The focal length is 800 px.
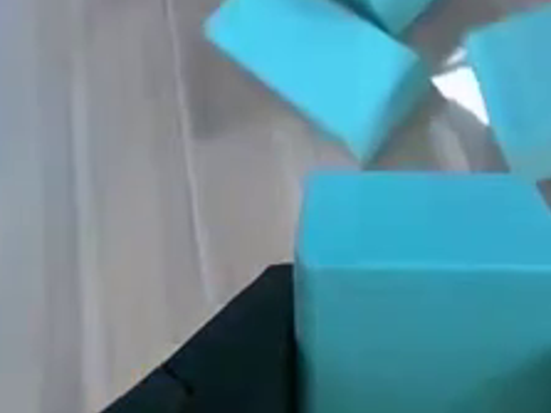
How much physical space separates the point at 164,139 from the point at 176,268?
0.04m

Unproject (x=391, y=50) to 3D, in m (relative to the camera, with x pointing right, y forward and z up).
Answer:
(0.029, 0.197, 0.039)

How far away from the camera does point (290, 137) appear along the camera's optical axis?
22.7 centimetres

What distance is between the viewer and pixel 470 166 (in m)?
0.20

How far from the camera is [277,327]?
8.7cm

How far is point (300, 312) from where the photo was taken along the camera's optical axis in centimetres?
8.4

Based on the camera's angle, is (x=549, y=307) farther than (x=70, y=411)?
No

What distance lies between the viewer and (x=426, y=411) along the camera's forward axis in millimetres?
83

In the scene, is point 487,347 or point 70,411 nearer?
point 487,347

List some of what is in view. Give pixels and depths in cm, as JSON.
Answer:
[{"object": "teal cube", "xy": [431, 340], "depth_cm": 8.1}]

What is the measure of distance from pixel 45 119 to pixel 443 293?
0.21 meters

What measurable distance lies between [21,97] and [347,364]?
222mm

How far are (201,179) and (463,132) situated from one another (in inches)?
3.04

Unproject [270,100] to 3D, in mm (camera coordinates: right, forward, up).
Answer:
(-1, 233, 31)

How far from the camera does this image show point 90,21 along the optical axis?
0.27m

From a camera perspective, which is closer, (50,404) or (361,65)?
(361,65)

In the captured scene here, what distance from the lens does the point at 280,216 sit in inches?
8.67

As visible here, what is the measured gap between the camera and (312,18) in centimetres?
21.1
